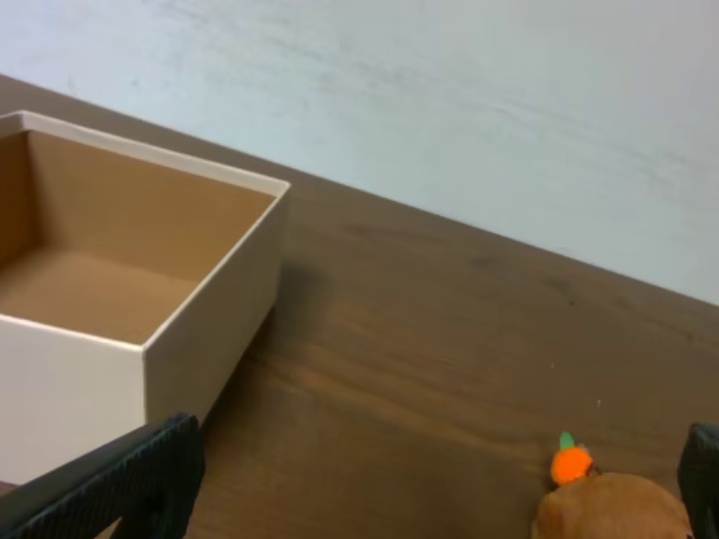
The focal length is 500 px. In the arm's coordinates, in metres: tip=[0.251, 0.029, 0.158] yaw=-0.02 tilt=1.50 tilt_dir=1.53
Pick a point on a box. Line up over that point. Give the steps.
Box: pixel (114, 237)
Where the gripper would land: below the image
Gap right in the image ≈ -0.212 m
Gap up in the image ≈ 0.266 m
Image right, in the arm's axes = (cos(yaw), sin(yaw)) = (cos(-0.02), sin(-0.02)) = (1.000, -0.020)
Image up, in the arm's axes = (-sin(yaw), cos(yaw)) = (0.020, 1.000)
Move = gap right · image right + gap up · image up = -0.212 · (1.000, -0.020) + 0.266 · (0.020, 1.000) = (-0.207, 0.270) m
Target = tip + move = (0.251, 0.029) + (-0.207, 0.270) = (0.044, 0.299) m
Distance to move = √((-0.207)² + 0.270²) = 0.340 m
Lined up before the move (within 0.02 m)? 0.340 ≥ 0.02, so no
